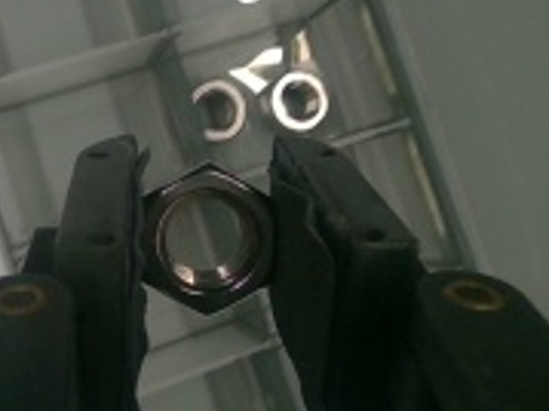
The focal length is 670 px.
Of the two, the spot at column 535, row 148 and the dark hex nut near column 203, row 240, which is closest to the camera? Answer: The dark hex nut near column 203, row 240.
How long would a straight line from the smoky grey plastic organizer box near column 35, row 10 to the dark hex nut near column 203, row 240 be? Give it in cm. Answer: 16.1 centimetres.
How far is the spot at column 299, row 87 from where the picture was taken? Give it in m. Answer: 0.244 metres.
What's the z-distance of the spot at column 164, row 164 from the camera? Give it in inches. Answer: 9.0 inches.
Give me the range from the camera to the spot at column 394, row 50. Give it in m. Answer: 0.221 metres.
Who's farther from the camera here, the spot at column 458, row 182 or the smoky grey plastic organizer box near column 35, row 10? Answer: The spot at column 458, row 182.
